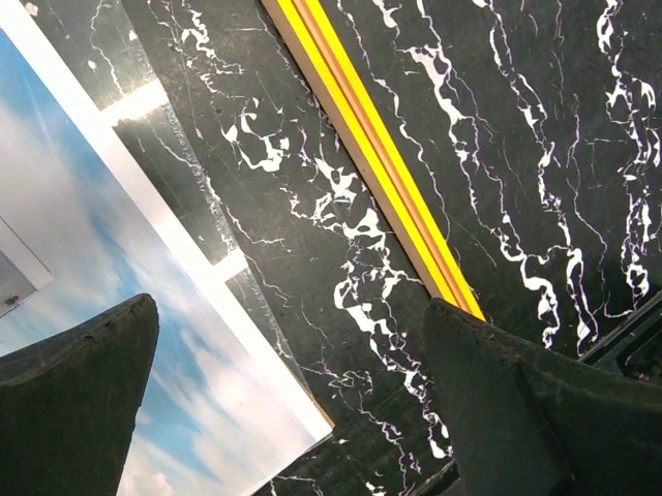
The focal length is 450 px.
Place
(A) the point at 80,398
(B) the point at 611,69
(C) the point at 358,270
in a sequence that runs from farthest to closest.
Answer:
1. (B) the point at 611,69
2. (C) the point at 358,270
3. (A) the point at 80,398

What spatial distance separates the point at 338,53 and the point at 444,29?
8.6 cm

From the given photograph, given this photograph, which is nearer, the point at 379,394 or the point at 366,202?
the point at 366,202

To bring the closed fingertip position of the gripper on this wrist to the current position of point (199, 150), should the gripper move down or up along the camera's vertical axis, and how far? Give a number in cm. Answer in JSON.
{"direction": "up", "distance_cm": 7.7}

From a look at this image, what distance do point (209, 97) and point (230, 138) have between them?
0.026 metres

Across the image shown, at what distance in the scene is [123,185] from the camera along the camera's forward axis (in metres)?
0.245

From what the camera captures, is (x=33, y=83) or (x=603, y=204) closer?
(x=33, y=83)

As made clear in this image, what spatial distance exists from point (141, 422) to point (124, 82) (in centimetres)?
20.9

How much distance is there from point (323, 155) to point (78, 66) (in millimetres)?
149

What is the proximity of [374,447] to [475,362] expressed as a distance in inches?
11.55

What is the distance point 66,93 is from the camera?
0.224 m

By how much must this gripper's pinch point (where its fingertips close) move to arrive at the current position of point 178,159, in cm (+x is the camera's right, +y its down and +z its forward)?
(-7.6, -7.1, 10.9)

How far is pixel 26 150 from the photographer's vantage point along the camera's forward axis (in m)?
0.222

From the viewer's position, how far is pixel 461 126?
1.086 ft

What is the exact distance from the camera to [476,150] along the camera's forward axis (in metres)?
0.341

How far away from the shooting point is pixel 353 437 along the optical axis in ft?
1.171

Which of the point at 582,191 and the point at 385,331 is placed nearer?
the point at 385,331

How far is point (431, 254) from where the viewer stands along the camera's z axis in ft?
1.126

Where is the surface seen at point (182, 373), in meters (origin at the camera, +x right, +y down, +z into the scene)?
(-0.097, 0.082, 0.284)

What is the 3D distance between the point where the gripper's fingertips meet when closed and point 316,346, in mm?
183

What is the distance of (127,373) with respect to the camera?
118mm

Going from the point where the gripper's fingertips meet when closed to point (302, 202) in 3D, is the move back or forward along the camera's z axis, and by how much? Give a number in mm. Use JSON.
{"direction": "forward", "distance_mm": 146}

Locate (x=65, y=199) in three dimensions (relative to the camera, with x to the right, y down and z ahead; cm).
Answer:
(-14.6, -2.7, 23.5)

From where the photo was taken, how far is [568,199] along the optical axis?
0.389m

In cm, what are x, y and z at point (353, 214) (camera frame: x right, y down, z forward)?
(1.5, -2.3, 31.2)

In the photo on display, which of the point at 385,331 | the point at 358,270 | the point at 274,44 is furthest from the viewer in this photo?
the point at 385,331

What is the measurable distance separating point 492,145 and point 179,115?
0.749 ft
